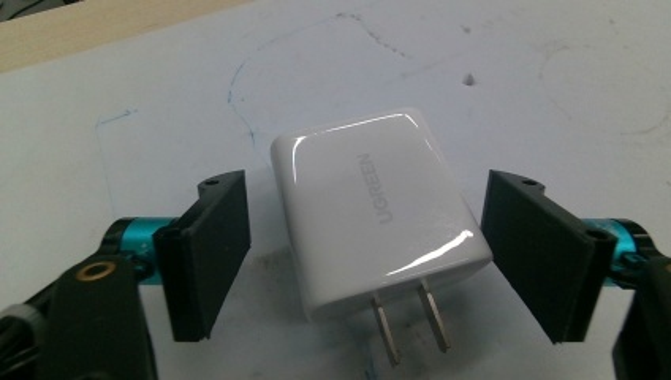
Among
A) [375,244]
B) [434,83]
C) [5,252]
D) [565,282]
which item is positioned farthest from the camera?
[434,83]

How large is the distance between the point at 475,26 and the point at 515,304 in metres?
0.126

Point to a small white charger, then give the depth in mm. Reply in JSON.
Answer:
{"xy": [377, 209], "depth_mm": 90}

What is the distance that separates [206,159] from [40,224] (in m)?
0.057

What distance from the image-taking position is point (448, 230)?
0.287 ft

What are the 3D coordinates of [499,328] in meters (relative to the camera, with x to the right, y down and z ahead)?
(0.047, 0.039, 0.097)

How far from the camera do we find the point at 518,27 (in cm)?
15.9

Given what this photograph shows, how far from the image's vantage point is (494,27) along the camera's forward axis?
0.159 metres

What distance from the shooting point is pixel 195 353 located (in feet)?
0.310

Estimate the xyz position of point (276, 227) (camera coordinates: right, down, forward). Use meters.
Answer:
(-0.019, 0.012, 0.112)

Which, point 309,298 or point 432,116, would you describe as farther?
point 432,116

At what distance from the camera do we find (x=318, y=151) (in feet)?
0.326

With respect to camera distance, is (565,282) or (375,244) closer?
(565,282)

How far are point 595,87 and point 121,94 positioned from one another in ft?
0.642

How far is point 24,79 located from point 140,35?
5.0cm

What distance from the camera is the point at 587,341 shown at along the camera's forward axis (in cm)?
9.6

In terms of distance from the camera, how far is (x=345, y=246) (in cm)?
8.5

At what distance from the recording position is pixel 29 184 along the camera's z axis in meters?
0.120
